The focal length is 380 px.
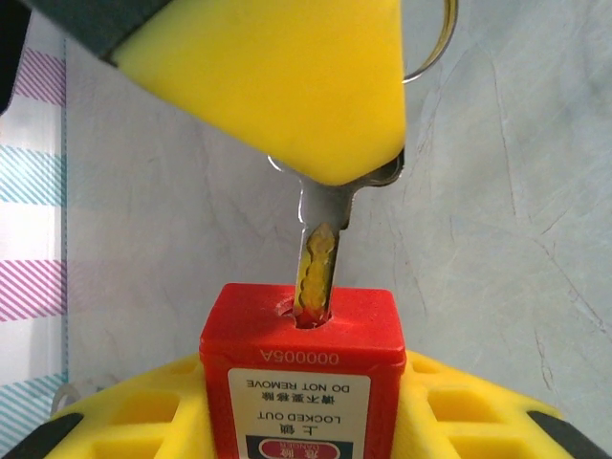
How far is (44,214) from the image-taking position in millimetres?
589

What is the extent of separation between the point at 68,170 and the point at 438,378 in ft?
2.194

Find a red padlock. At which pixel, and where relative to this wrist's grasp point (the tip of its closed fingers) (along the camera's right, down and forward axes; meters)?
[298,373], offset (-0.001, -0.010, -0.025)

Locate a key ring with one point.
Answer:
[430, 48]

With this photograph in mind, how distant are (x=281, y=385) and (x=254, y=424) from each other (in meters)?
0.012

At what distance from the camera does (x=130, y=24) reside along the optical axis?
0.127ft

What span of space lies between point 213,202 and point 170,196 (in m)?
0.074

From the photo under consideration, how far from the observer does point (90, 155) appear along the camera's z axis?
21.74 inches

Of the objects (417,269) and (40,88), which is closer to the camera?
(417,269)

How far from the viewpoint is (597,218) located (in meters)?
0.200

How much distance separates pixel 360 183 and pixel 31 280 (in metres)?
0.653

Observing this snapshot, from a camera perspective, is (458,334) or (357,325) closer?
(357,325)

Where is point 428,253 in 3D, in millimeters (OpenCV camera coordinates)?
(86, 15, 252)

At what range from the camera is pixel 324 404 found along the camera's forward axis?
0.230 ft

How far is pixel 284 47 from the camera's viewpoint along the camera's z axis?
4.1 cm

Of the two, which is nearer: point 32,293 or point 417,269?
point 417,269

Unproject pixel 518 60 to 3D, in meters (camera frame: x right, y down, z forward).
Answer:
(0.133, -0.104, 0.226)

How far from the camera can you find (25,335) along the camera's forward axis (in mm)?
546

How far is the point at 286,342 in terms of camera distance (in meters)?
0.066
